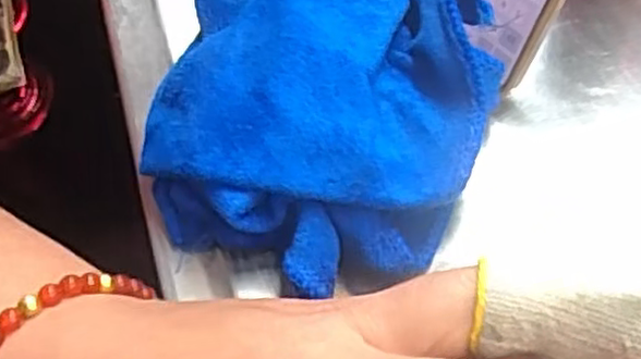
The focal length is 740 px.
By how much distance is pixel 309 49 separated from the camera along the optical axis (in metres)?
0.250

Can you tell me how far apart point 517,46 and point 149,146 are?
0.456ft

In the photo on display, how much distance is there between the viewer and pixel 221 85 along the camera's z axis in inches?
10.23

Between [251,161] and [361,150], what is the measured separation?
0.117 feet

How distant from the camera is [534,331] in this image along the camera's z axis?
0.545ft

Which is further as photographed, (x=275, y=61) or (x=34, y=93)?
(x=34, y=93)

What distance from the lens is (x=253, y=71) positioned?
255mm

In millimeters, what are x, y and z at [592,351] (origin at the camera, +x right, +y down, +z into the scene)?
(61, 39, 163)

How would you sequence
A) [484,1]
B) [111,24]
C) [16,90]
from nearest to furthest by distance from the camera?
[484,1] < [111,24] < [16,90]

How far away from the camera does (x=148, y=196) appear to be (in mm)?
287

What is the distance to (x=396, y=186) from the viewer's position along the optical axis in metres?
0.245

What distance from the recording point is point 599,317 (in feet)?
0.532

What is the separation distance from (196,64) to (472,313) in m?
0.150

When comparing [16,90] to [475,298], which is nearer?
[475,298]

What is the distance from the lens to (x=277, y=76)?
0.248 meters

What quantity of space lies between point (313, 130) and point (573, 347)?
11.2cm

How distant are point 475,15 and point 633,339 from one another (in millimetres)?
147

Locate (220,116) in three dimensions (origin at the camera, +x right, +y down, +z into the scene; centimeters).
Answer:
(-3.3, -2.1, 25.4)

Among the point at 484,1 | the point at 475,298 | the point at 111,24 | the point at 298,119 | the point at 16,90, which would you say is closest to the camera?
the point at 475,298

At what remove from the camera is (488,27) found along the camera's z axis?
0.883ft

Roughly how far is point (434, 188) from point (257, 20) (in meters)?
0.090

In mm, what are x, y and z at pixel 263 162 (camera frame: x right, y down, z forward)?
(-18, -6, 243)

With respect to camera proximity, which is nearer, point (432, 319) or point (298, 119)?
point (432, 319)
